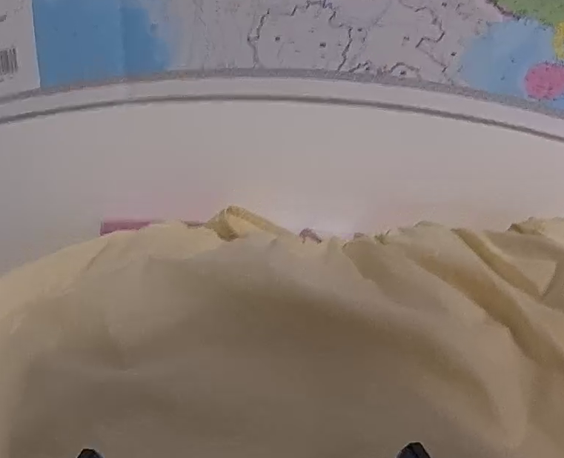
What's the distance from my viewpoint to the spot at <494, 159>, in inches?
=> Close to 11.5 inches.
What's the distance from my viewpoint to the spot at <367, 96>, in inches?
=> Close to 11.3 inches.
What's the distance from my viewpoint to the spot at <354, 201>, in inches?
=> Close to 12.1 inches.
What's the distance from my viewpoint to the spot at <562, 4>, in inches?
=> Close to 9.3 inches.
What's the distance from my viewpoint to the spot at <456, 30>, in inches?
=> Close to 10.2 inches.
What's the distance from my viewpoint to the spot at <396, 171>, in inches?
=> Close to 11.8 inches.
